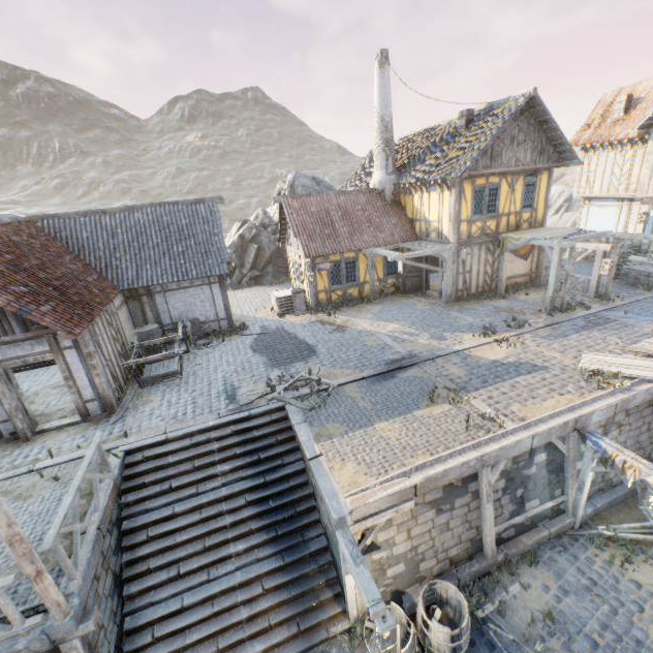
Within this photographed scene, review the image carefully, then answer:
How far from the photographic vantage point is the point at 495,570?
26.1ft

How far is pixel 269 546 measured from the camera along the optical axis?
316 inches

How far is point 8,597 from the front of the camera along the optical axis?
4785mm

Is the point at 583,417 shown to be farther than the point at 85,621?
Yes

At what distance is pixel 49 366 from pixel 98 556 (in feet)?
37.3

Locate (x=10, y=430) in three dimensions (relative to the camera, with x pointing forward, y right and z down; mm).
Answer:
(9499, -9051, 2974)

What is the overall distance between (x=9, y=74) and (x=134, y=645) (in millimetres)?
119907

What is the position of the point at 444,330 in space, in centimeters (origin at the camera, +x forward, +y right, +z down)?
(1382, 495, 14)

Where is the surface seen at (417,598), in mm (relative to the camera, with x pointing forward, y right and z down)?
(7471, 2063, 6130)

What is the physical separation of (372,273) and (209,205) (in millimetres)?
8760

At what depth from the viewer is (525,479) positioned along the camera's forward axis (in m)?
8.29

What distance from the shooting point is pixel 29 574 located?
4.67 meters

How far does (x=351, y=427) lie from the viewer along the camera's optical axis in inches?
344

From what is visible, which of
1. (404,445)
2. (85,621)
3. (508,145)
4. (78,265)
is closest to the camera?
(85,621)

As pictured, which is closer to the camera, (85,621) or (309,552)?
(85,621)

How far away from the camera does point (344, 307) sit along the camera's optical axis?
17.6 m

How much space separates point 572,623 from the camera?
7.10m

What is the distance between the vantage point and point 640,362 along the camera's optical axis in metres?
9.85

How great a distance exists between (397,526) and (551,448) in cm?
452

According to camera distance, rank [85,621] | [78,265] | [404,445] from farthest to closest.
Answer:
[78,265] → [404,445] → [85,621]

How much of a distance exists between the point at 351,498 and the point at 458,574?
12.2ft

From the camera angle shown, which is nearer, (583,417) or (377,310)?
(583,417)

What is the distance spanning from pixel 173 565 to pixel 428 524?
591 cm
